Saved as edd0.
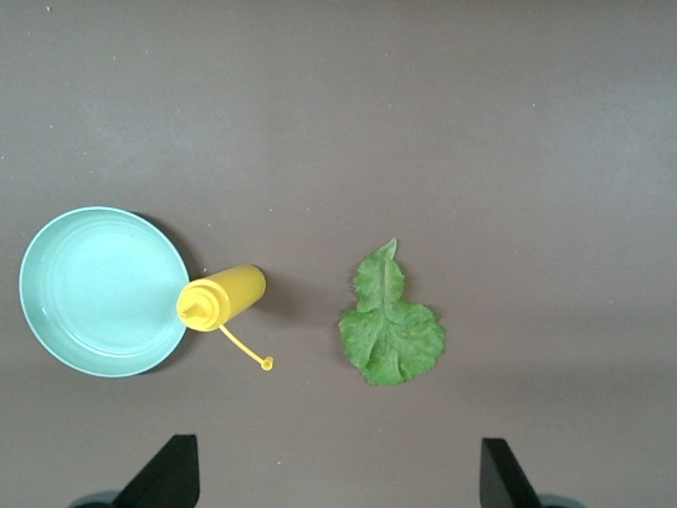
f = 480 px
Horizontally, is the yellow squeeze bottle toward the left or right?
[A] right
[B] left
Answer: B
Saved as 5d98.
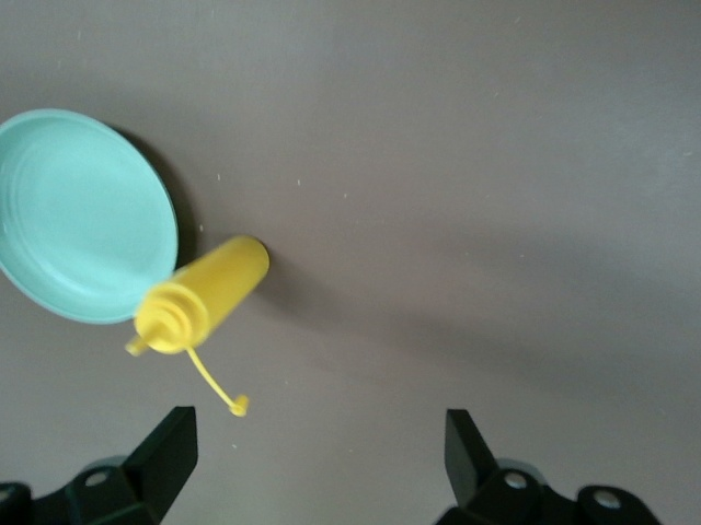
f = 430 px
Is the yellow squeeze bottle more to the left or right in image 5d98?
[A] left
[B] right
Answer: A
